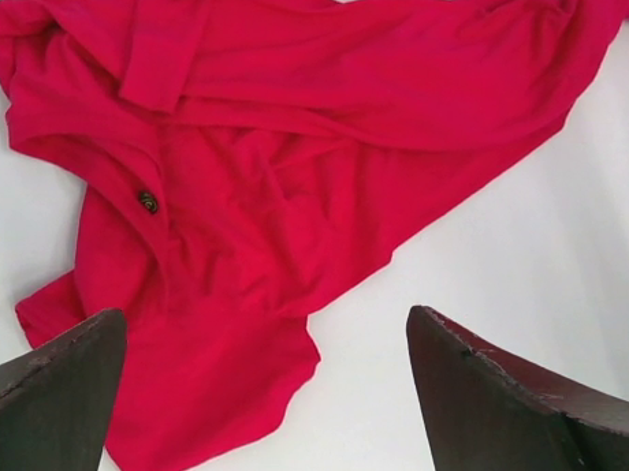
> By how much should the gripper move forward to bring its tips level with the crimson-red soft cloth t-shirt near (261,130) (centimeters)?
25.8
